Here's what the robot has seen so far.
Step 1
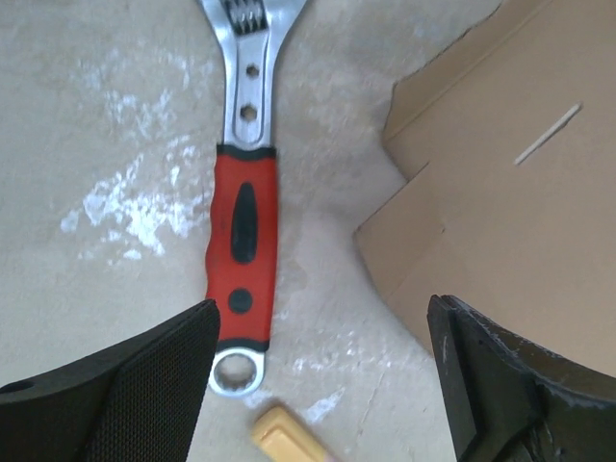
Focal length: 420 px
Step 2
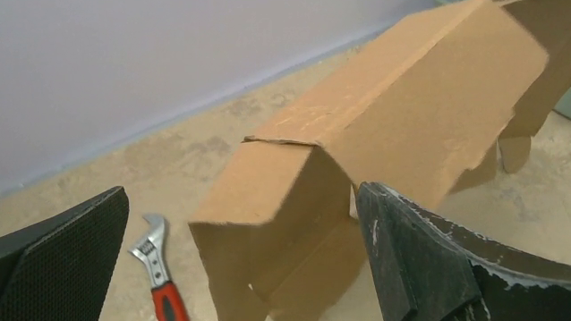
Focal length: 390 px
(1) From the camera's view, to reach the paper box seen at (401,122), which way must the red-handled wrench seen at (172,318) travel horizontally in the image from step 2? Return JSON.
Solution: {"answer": "right"}
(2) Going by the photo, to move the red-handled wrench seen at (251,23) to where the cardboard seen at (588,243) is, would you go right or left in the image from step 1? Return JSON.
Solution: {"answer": "right"}
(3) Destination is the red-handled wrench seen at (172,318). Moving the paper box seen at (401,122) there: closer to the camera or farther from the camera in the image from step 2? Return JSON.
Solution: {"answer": "farther"}
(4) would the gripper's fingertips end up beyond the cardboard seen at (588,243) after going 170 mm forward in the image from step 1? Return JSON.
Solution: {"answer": true}
